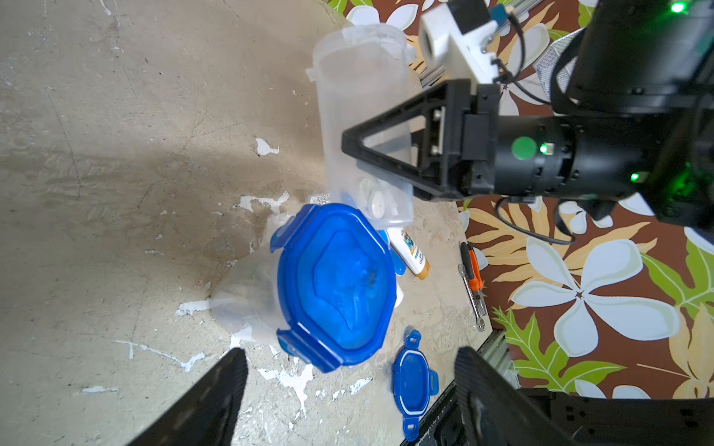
Of point 460,116 and the loose blue four-tabbed lid seen at 413,380, is the latter farther from the camera?
=> yes
how far point 96,125 from the loose blue four-tabbed lid seen at 413,380
Report lengths in mm. A rough figure will do. Digits only.
=> 449
What margin of depth does point 527,314 have over point 96,125 in mm? A rough figure will do. Digits only.
=> 436
Between point 370,287 and point 457,139, how far is it in mm? A rough figure will do. Digits only.
=> 101
How far apart, point to point, are point 527,314 and point 595,414 in mm? A rough figure will do. Digits only.
=> 347
I need the actual distance from point 81,187 to point 460,116, not the on-screen one. Report lengths in mm. A rough figure will do. Digits only.
=> 270
Depth-wise, how much farther is point 81,187 than point 457,139 in mm? A rough figure will do. Digits only.
=> 28
Who's farther from the camera here, point 595,414 or point 370,287?
=> point 595,414
